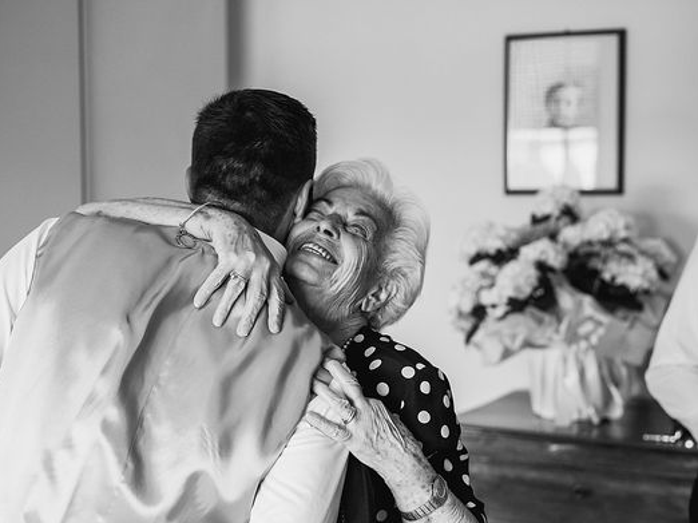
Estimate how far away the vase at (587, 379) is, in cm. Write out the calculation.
Edges: (528, 391), (634, 392)
Physical span ~ 34.1 cm
Apparent span = sqrt((634 - 528)**2 + (392 - 391)**2) = 106 px
Focal length ~ 970 px
Distance from the camera = focal length * physical span / apparent span = 970 * 34.1 / 106 = 312.0 cm
